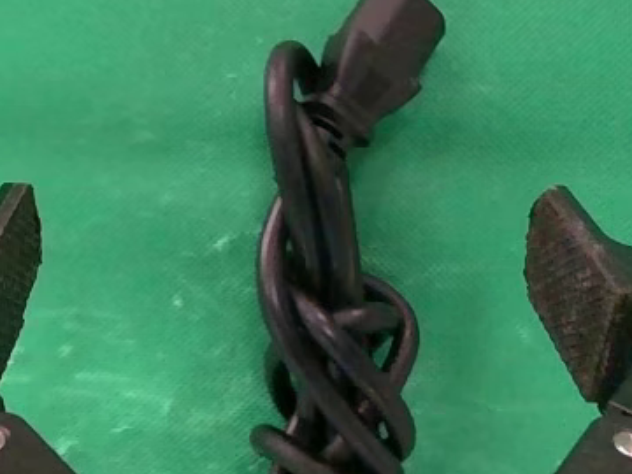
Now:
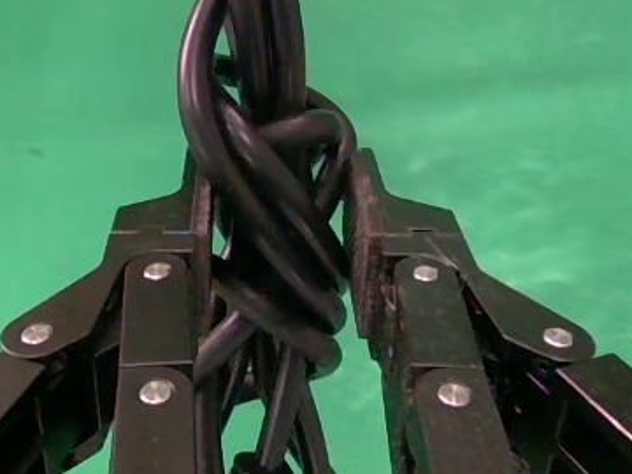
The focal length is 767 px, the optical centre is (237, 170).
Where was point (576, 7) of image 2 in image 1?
[471, 47]
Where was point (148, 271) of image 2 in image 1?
on the gripper
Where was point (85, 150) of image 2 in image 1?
out of view
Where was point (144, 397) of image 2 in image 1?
on the gripper
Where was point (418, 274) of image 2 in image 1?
on the gripper
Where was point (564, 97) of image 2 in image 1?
[440, 170]
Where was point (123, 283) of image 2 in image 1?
on the gripper
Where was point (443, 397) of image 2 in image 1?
on the gripper
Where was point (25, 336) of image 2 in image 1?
on the gripper
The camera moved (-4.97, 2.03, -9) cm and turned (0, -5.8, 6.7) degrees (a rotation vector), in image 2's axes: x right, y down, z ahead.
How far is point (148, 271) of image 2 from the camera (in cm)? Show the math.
Same point in image 1: it moves with the camera, so can't triangulate
Depth by eye ≈ 11.7 cm
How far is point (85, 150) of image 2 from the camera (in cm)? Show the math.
Same point in image 1: out of view, so can't triangulate
Depth by eye ≈ 32.7 cm
